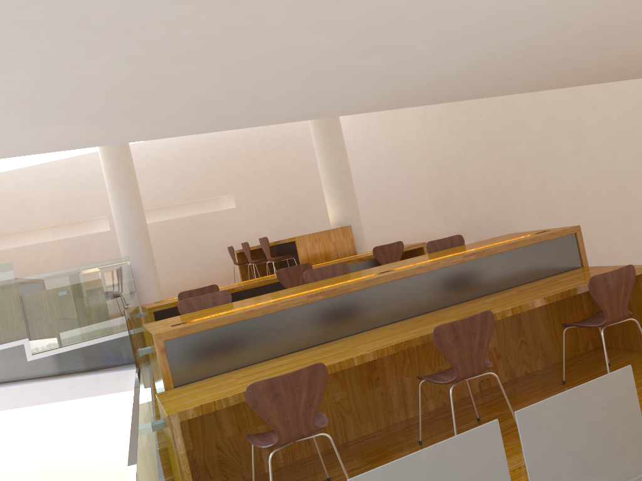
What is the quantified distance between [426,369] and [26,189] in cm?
779

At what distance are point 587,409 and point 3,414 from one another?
9.39 m

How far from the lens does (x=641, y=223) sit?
5307mm

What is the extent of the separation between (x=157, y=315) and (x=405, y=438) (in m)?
3.60

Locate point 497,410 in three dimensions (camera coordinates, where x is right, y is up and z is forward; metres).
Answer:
(1.06, -1.02, 3.34)

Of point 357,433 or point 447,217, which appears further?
point 447,217

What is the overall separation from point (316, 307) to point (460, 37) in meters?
2.53

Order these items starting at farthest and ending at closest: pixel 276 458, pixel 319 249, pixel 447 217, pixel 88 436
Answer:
pixel 88 436 → pixel 447 217 → pixel 319 249 → pixel 276 458

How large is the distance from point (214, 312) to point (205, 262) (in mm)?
6588

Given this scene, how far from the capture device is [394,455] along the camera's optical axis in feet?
9.90

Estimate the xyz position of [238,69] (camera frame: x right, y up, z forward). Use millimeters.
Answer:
(-134, 279, 907)

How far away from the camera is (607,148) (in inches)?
216

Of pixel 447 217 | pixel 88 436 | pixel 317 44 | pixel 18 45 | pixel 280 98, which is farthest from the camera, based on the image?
pixel 88 436

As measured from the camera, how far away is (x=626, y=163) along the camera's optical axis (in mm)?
5331

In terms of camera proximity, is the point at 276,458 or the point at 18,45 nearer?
the point at 18,45

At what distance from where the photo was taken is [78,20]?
62 centimetres

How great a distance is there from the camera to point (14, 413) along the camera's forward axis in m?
8.77

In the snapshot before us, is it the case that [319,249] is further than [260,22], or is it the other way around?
[319,249]

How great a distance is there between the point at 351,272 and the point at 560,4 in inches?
237

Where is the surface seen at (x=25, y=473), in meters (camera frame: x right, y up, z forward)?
(-4.60, -3.63, 8.65)

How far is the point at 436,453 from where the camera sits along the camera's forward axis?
142cm

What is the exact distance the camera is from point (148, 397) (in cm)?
315

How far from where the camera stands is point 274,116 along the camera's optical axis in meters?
1.29
